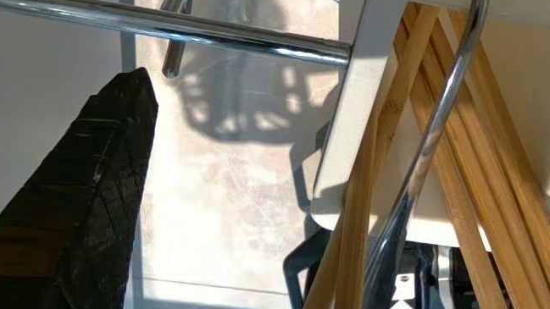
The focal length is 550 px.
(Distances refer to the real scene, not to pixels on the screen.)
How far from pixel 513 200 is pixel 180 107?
77.0 cm

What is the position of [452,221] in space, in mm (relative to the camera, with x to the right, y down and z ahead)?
(51, 19, 157)

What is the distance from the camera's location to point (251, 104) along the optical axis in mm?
855

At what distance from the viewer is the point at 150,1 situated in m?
0.769

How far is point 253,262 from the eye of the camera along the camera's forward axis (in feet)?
3.649

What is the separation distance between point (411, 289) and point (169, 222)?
0.465 m

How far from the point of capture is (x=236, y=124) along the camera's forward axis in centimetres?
88.3

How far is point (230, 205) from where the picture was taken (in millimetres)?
1006

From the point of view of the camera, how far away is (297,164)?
0.926m

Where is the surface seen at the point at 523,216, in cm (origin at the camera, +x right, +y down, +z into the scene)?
(6.5, 1.6, 14.1)

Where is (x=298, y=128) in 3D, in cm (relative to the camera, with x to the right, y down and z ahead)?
(3.7, -4.4, 87.4)

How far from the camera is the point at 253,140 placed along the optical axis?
2.951ft

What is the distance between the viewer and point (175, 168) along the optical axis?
957 mm

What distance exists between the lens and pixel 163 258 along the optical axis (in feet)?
3.688
